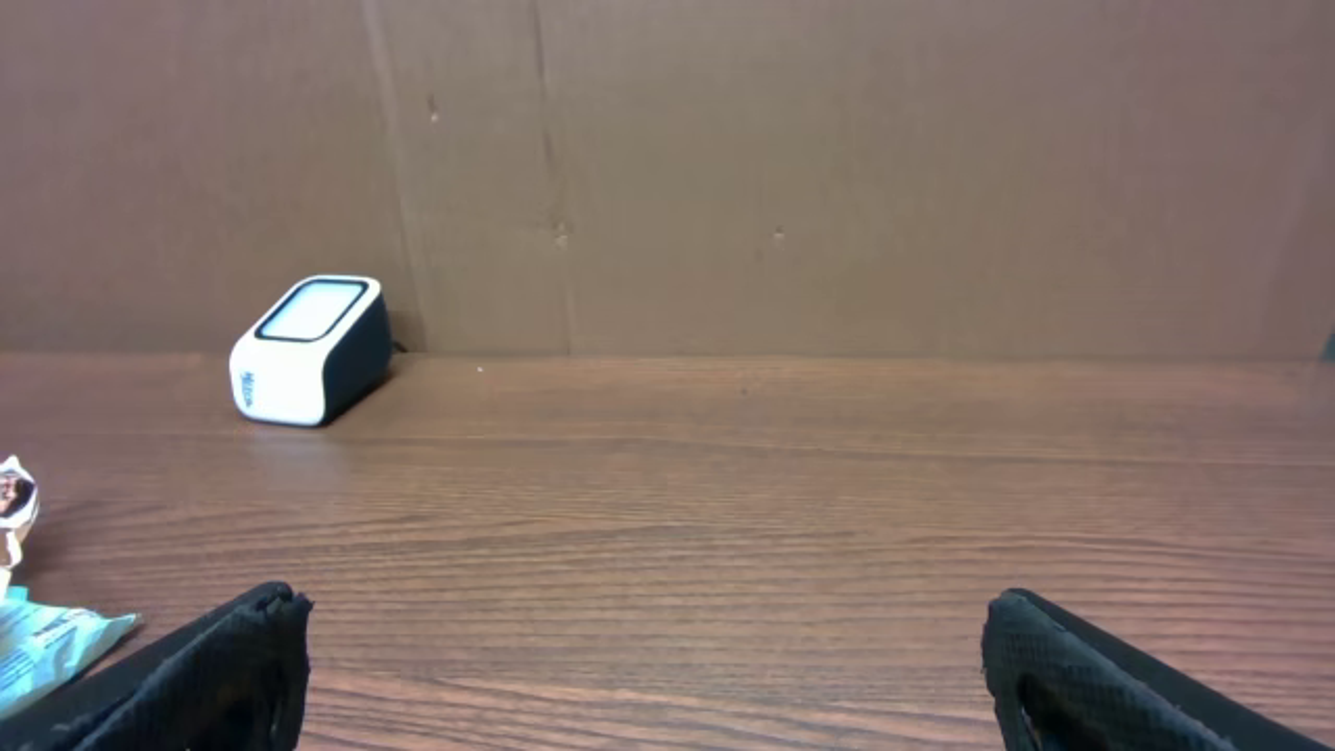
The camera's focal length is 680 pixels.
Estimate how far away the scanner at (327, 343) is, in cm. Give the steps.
Actual size ≈ 14.4 cm
Edge pixels: (250, 418), (381, 292)
Apparent size = √((381 − 250)² + (418 − 292)²) = 182 px
Depth = focal length × actual size ÷ apparent size = 680 × 14.4 ÷ 182 = 53.8 cm
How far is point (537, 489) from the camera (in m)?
0.450
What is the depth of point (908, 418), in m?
0.519
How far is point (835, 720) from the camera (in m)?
0.286
